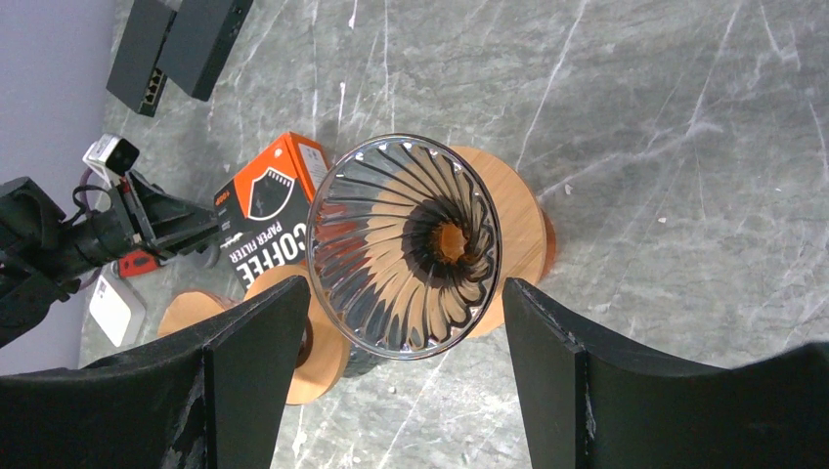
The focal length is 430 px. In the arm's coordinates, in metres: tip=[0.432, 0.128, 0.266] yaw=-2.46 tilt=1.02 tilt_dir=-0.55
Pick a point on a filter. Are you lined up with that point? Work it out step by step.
Filter: pixel (404, 234)
Where the gripper would land if lowered straight down: (474, 278)
Error right in the picture ≈ -0.056 m
Error up in the picture ≈ 0.025 m
Picture right, in the arm's axes = (cos(yaw), sin(yaw)) = (cos(-2.46), sin(-2.46)) = (-0.777, -0.630)
Picture up, in the arm's axes = (-sin(yaw), cos(yaw)) = (0.630, -0.777)
Move = error right · picture right + error up · picture up = -0.056 · (-0.777, -0.630) + 0.025 · (0.630, -0.777) = (0.059, 0.016) m
Goal = tip + move = (0.432, 0.128) + (0.059, 0.016) = (0.491, 0.144) m
Length of the move = √(0.059² + 0.016²) = 0.061 m
Lined up (within 0.02 m)? 0.061 ≥ 0.02, so no
